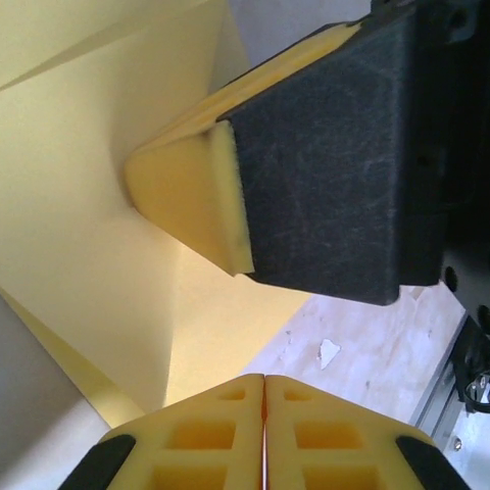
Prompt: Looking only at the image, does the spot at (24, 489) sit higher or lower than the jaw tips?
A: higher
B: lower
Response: B

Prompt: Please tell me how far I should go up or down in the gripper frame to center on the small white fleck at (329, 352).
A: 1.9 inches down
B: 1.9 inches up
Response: A

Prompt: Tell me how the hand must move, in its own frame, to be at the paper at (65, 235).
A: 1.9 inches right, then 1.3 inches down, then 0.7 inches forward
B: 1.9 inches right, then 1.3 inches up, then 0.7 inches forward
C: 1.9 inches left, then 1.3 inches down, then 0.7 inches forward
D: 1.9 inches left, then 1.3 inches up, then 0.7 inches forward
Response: D

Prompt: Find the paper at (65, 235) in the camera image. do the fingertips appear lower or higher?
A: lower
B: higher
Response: A

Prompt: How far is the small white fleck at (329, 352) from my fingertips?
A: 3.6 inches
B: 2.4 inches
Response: A

